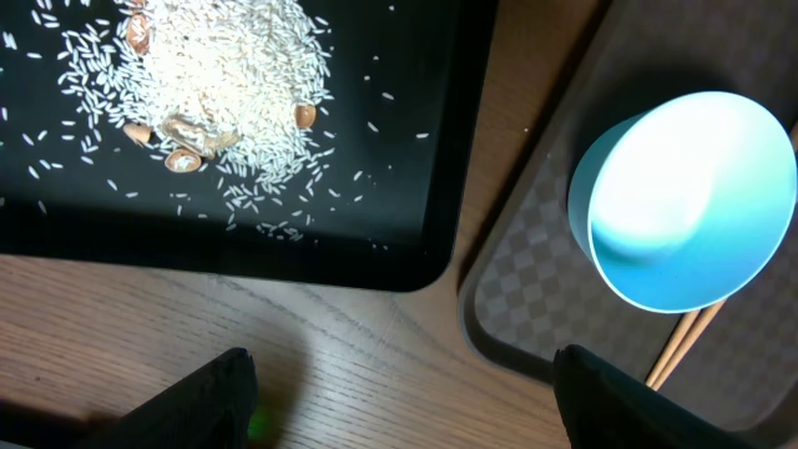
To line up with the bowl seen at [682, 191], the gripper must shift right.
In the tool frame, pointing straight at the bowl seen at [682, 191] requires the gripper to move down.
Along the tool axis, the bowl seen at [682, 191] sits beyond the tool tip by 17.1cm.
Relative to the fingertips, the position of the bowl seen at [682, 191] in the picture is higher.
